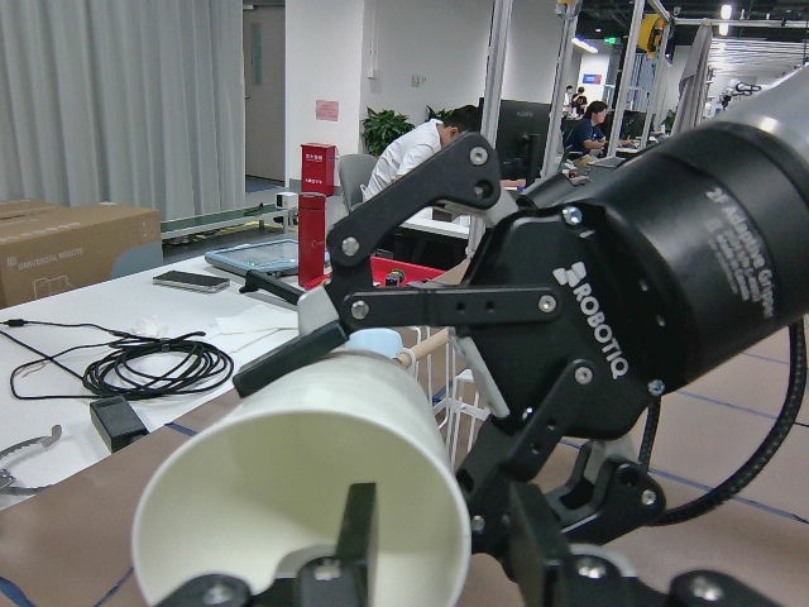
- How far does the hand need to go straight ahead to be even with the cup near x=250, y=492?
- 3.5 cm forward.
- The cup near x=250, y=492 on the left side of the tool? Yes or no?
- Yes
